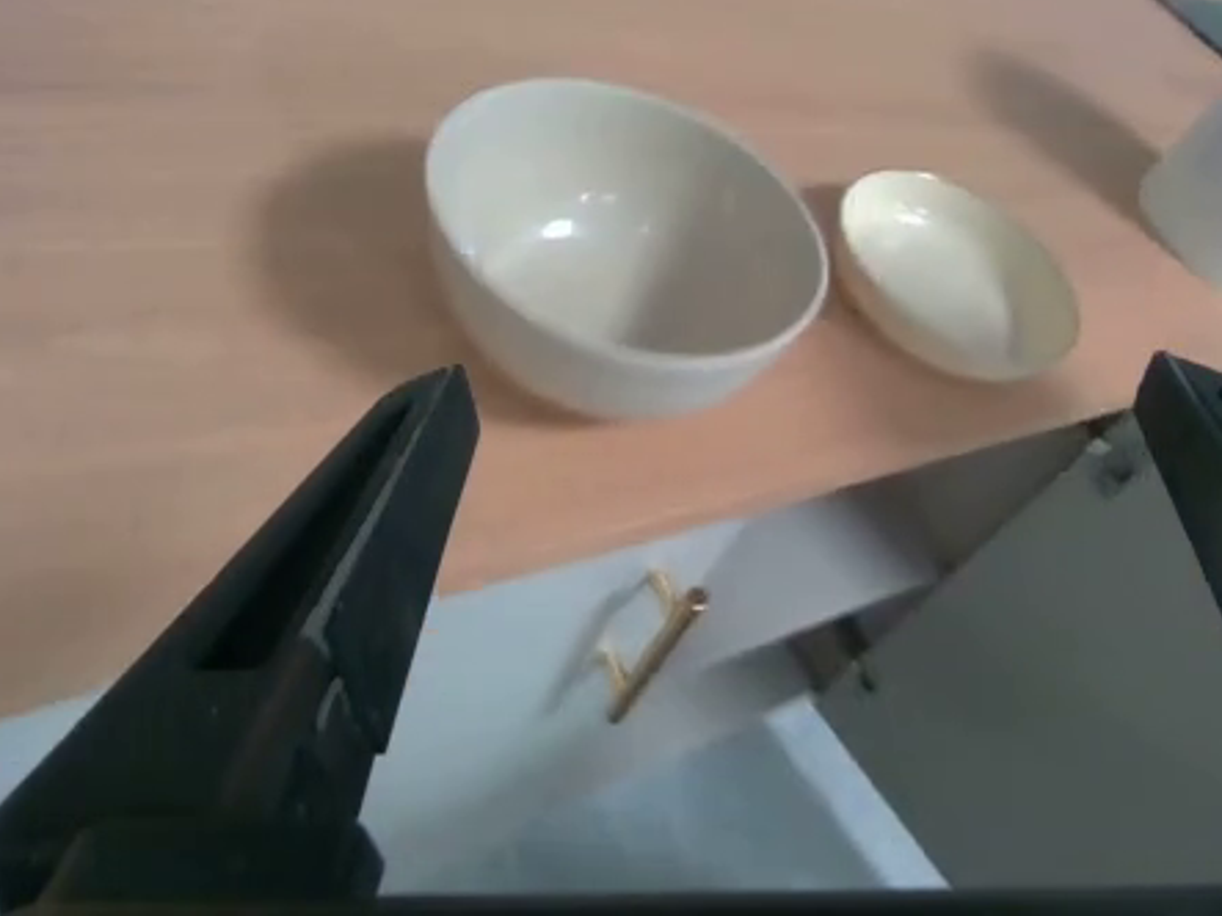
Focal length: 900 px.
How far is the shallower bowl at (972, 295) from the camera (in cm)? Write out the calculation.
Actual size ≈ 13.1 cm
Edges: (839, 206), (1063, 356)
Apparent size = sqrt((1063 - 839)^2 + (356 - 206)^2) = 270 px
Distance = focal length * actual size / apparent size = 900 * 13.1 / 270 = 43.7 cm
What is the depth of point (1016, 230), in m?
0.49
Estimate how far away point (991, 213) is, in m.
0.49
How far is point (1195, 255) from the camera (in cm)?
57.5
